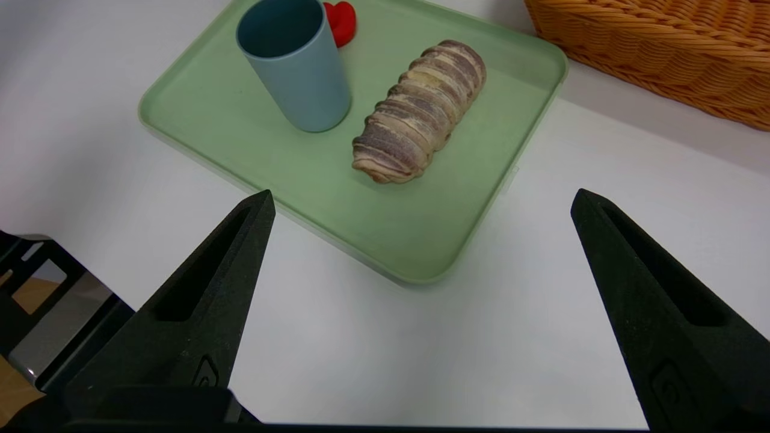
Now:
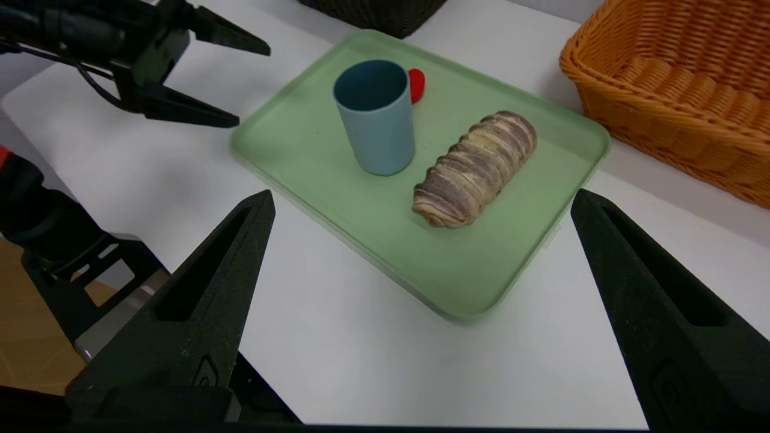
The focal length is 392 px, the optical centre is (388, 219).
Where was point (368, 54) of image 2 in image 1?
out of view
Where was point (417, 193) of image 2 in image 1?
[356, 149]
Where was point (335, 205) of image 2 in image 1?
[268, 172]
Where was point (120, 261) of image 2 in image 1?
[48, 261]
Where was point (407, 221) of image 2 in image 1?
[349, 180]
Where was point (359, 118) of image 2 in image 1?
[272, 66]
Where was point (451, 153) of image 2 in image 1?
[390, 97]
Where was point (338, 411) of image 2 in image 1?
[295, 401]
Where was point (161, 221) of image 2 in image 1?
[73, 215]
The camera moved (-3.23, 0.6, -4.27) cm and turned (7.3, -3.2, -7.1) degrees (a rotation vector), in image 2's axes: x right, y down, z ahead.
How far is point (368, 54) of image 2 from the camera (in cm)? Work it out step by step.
In image 1: out of view, so can't triangulate
Depth: about 54.4 cm
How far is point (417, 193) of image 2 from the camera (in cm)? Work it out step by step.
In image 1: (356, 149)
Lens distortion: small
With the camera's turn undone = (356, 149) rotated by (-7.3, 3.2, 7.1) degrees = (384, 198)
Disparity in x = 384 - 417 = -33 px
Pixels from centre = 384 - 388 = -4 px
Depth = (focal length * move right - pixels from centre * move ahead) / disparity = (392 * (-3.23) - (-4) * (-4.27)) / (-33) = (-1266.16 - 17.08) / (-33) = -1283.24 / (-33) = 38.9 cm
